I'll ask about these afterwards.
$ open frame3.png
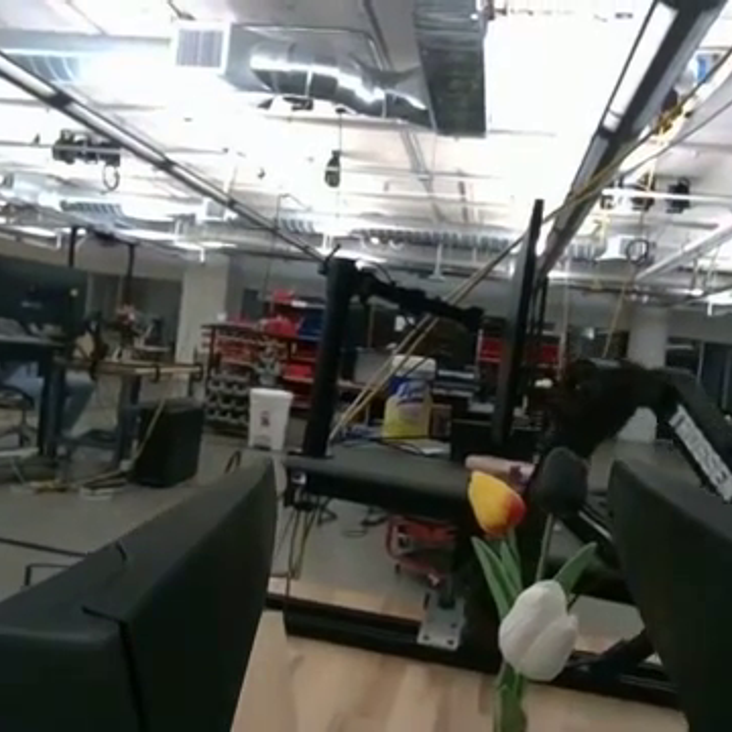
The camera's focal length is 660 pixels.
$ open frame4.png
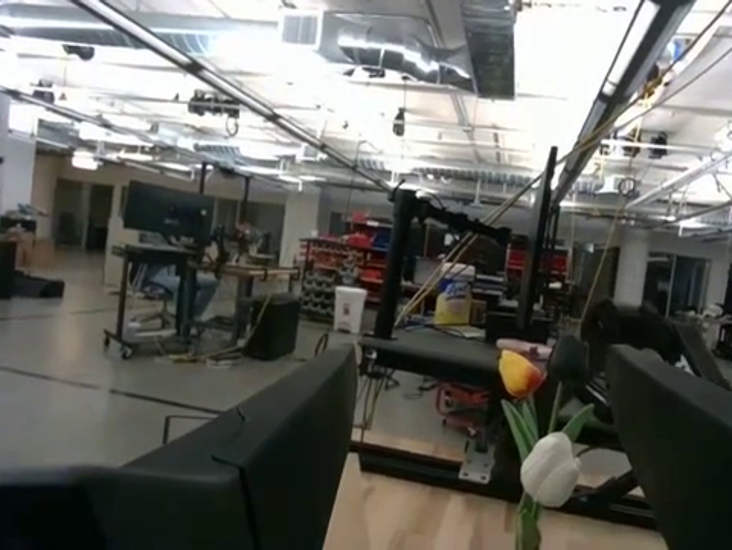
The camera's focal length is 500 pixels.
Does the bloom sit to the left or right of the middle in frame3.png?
right
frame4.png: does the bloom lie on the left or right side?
right
